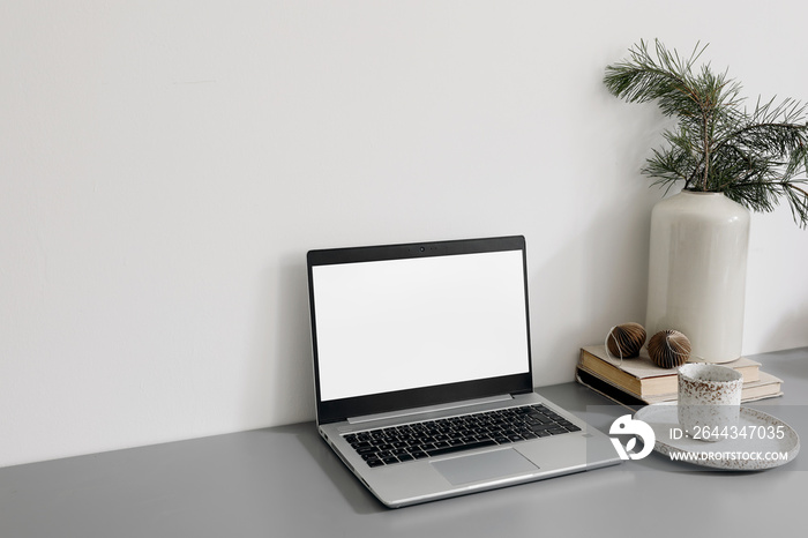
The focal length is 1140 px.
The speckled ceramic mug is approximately 0.07 metres in width.
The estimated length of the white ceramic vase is 0.23 metres.
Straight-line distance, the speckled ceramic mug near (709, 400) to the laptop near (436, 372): 0.33 metres.
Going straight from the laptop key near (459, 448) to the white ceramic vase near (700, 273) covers 0.42 metres.
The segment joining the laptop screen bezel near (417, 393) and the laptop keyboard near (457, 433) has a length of 0.09 metres.
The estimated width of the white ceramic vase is 0.13 metres.
